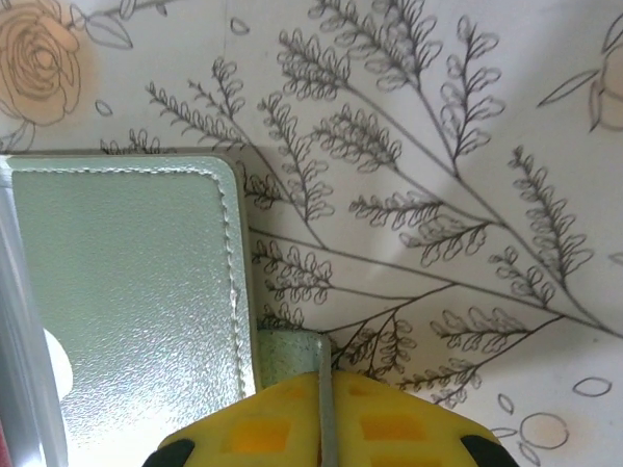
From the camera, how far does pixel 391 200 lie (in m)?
0.079

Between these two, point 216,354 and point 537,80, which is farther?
point 216,354

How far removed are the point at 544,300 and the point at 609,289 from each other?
11 millimetres

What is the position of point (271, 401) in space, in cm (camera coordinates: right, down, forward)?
(-0.7, 3.1, 7.5)

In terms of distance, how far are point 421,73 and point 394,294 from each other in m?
0.043

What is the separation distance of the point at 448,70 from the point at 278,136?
0.034 meters

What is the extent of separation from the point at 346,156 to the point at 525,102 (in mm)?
33

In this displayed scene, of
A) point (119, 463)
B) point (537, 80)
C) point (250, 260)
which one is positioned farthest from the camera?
point (119, 463)

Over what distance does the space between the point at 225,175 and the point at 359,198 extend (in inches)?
1.09

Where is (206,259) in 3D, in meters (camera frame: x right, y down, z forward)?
(-0.023, 0.006, 0.088)

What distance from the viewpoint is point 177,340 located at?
95mm

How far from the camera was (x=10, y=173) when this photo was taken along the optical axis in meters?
0.096

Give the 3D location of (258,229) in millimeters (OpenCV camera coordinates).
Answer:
(-12, -1, 90)

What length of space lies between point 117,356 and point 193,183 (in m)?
0.049

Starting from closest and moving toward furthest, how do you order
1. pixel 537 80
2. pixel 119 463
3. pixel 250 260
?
pixel 537 80 → pixel 250 260 → pixel 119 463

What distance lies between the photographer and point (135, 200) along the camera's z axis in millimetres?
89

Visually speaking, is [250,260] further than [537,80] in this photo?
Yes

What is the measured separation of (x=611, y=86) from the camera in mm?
64

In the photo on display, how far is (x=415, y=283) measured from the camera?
0.082 metres

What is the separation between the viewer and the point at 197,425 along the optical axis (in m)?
0.067

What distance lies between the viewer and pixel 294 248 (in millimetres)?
88

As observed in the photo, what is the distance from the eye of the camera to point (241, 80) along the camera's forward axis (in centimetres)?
8.2
